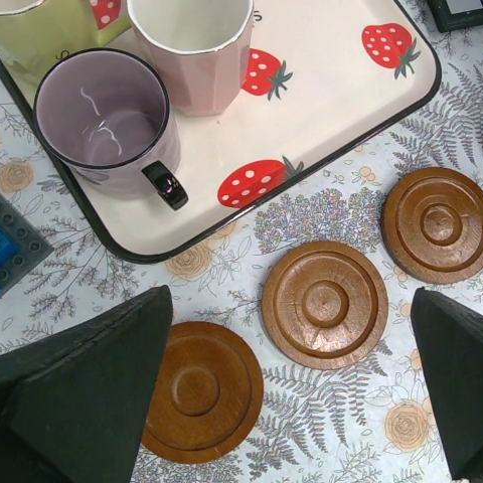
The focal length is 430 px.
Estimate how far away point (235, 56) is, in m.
0.305
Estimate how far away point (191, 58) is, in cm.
28.4
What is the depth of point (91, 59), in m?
0.301
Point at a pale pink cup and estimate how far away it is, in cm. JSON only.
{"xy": [192, 32], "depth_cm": 34.6}
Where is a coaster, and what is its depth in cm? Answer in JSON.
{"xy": [325, 306], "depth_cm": 37.3}
